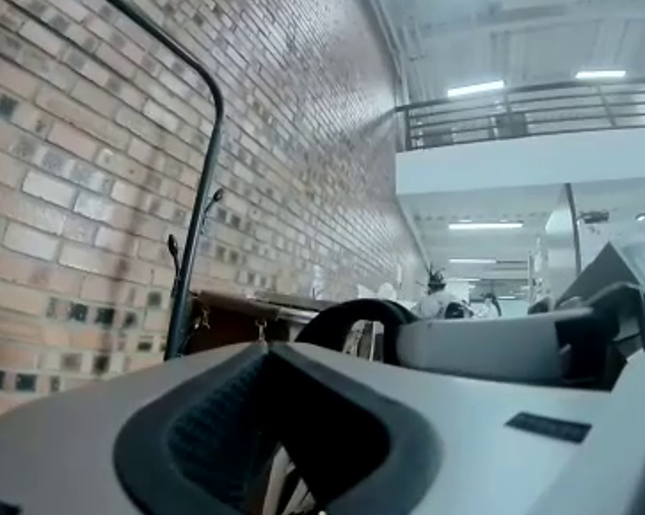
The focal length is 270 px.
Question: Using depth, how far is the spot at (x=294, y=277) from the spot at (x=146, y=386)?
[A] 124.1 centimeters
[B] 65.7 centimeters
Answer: [A] 124.1 centimeters

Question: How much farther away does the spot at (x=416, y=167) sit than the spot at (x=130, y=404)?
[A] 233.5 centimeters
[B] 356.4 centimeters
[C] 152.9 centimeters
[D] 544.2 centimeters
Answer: [B] 356.4 centimeters

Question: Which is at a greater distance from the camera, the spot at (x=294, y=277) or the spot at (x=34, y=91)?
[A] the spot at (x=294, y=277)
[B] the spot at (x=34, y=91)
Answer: [A] the spot at (x=294, y=277)

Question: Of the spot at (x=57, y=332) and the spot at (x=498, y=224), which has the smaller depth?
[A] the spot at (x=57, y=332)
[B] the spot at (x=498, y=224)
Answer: [A] the spot at (x=57, y=332)

